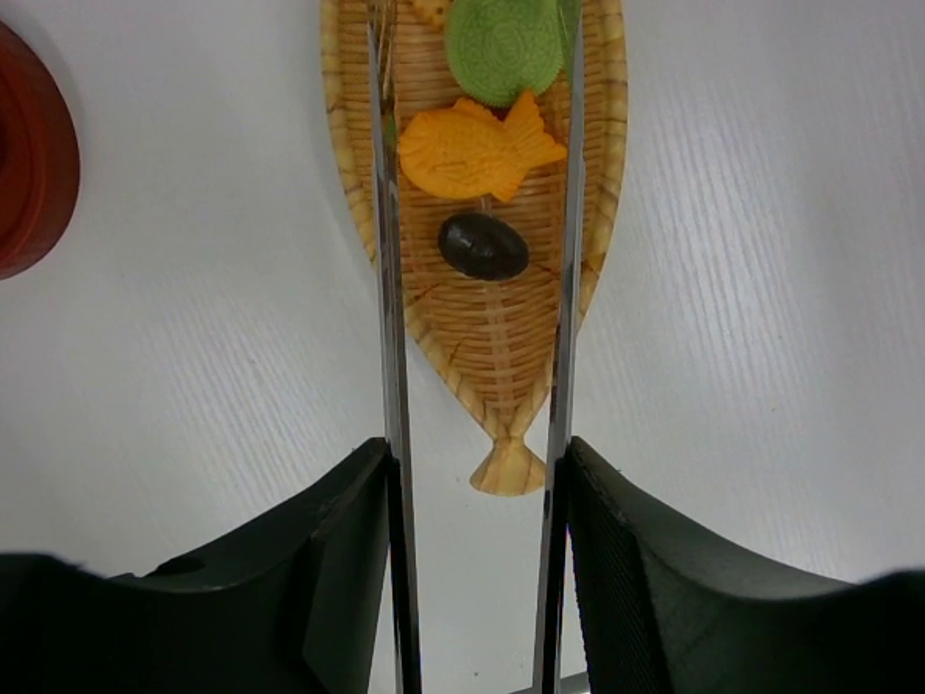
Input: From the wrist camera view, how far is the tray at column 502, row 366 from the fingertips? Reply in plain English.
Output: The straight-line distance between the gripper tips and the tray is 9.7 centimetres.
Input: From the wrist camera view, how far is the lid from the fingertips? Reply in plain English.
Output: The straight-line distance between the gripper tips and the lid is 23.0 centimetres.
